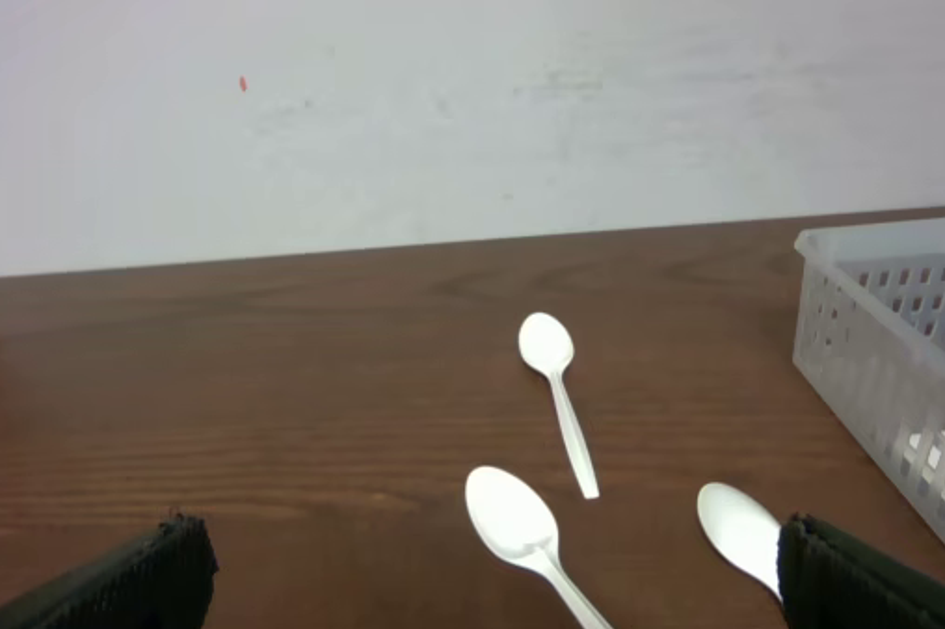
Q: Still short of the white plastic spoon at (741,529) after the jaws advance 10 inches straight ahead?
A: No
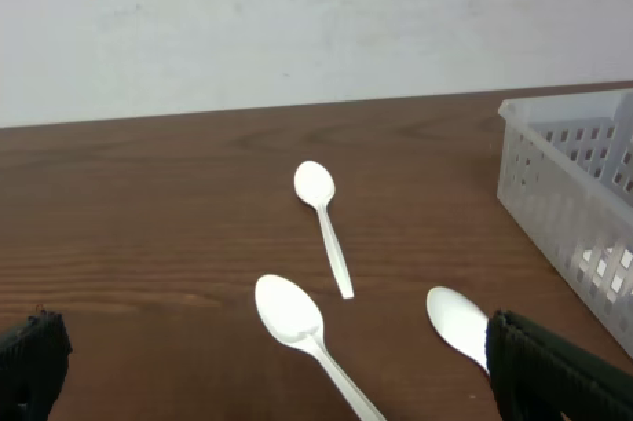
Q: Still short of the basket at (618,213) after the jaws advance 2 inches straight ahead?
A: Yes
